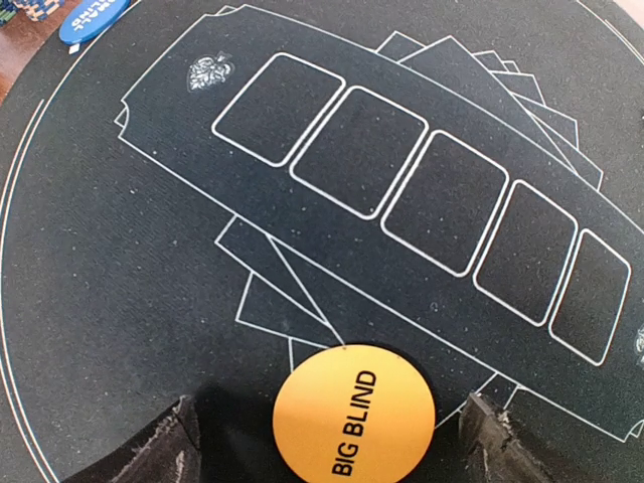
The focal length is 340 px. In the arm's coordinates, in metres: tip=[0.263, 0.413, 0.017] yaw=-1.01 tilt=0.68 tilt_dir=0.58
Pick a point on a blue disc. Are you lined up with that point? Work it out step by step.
Blue disc: pixel (93, 15)
Where the gripper would land, going straight down: (332, 421)
Gap right in the image ≈ -0.135 m
Gap up in the image ≈ 0.190 m
Image right, in the arm's axes = (cos(yaw), sin(yaw)) = (cos(-1.01), sin(-1.01)) = (0.532, -0.847)
Image up, in the arm's axes = (-sin(yaw), cos(yaw)) = (0.847, 0.532)
Move = gap right × image right + gap up × image up = -0.135 × (0.532, -0.847) + 0.190 × (0.847, 0.532) = (0.089, 0.215) m
Goal = tip + move = (0.263, 0.413) + (0.089, 0.215) = (0.352, 0.628) m
Distance to move = √(0.089² + 0.215²) = 0.233 m
Lined up (within 0.02 m)? 0.233 ≥ 0.02, so no
